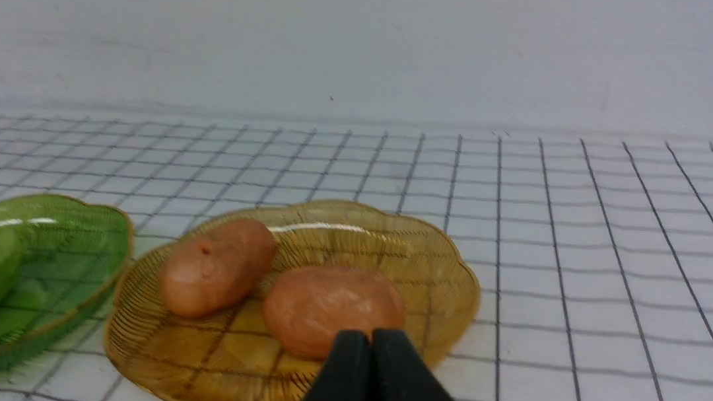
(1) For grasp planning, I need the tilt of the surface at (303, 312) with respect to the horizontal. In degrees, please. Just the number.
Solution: 48
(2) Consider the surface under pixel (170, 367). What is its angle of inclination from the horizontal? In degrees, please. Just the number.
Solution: 18
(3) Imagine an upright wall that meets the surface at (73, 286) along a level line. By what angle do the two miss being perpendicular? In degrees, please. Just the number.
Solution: 6
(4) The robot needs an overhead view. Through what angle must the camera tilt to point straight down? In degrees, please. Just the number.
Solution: 63
